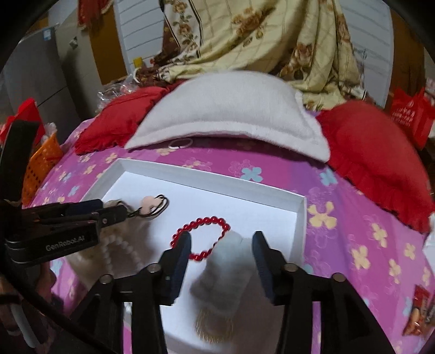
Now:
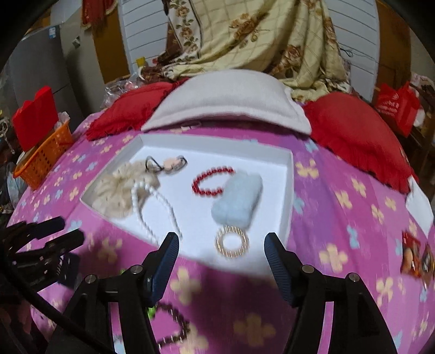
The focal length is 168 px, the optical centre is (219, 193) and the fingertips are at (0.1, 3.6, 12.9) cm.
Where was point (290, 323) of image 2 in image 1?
out of view
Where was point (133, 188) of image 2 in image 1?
[104, 244]
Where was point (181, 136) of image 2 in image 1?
[163, 164]
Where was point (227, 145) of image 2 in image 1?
[221, 181]
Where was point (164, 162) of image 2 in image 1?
[141, 203]
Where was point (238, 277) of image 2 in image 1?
out of view
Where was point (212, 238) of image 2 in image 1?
[191, 321]
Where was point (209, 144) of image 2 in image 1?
[196, 178]
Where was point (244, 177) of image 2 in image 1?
[236, 242]
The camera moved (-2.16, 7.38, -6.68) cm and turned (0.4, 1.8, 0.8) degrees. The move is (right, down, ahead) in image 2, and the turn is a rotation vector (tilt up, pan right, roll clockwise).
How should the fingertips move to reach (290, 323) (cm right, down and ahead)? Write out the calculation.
In image 1: out of view, so can't triangulate
Estimated depth ≈ 12.8 cm
Right of the camera ≈ 7.7 cm
Down from the camera ≈ 14.0 cm
From the fingertips = (right, down, depth) - fingertips = (7.7, 14.0, 12.8) - (0.1, 3.6, 12.9) = (7.6, 10.4, -0.1) cm
If I closed now, would that point be between the fingertips? no
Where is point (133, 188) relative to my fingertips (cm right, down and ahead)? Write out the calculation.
In image 1: (104, 244)
Lens distortion: too large to triangulate
Estimated depth ≈ 22.9 cm
Right of the camera ≈ -12.9 cm
Down from the camera ≈ -0.8 cm
From the fingertips = (right, down, depth) - fingertips = (-12.9, -0.8, 22.9) - (0.1, 3.6, 12.9) = (-13.0, -4.4, 10.0) cm
If I closed now, would that point be between the fingertips? no
